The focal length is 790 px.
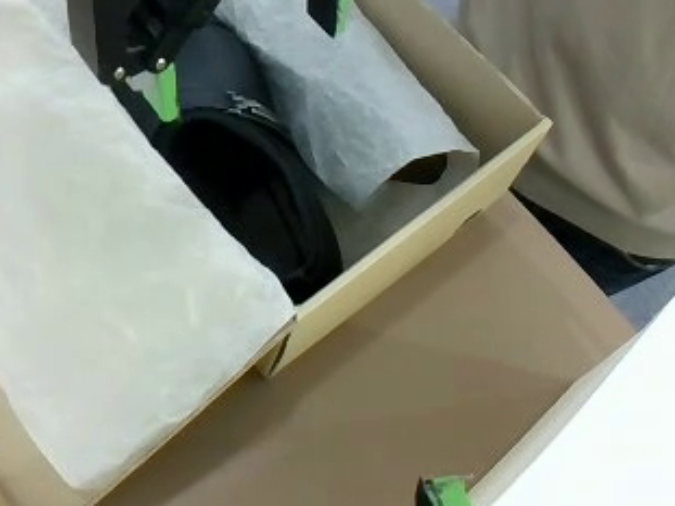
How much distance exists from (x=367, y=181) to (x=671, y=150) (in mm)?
305

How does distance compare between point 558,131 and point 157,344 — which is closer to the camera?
point 157,344

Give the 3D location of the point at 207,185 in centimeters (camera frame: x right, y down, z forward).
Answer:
(-7.6, -4.0, 45.7)

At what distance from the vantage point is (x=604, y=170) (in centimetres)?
67.7

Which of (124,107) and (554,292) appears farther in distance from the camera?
(554,292)

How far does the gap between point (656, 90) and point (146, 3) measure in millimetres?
449

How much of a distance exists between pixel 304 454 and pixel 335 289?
5.22 inches

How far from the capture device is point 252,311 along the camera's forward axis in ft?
1.267

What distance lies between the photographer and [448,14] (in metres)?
1.921

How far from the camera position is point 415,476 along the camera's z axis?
1.584 feet

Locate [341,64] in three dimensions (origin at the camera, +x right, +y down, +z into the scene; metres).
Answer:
(0.004, -0.116, 0.475)

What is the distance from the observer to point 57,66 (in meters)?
0.424

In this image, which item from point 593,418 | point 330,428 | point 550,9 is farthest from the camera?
point 550,9

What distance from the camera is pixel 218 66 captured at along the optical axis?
0.478 meters

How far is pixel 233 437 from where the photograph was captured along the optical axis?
47.1cm

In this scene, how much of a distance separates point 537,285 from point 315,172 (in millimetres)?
186

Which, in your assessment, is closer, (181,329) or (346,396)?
(181,329)

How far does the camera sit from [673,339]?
39.9 cm

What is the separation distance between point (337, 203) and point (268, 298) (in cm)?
16.5

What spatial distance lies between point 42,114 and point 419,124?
224mm

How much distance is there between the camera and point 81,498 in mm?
436

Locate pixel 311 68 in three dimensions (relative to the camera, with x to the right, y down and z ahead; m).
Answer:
(-0.014, -0.113, 0.473)

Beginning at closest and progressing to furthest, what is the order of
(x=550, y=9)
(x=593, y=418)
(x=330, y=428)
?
(x=593, y=418) → (x=330, y=428) → (x=550, y=9)
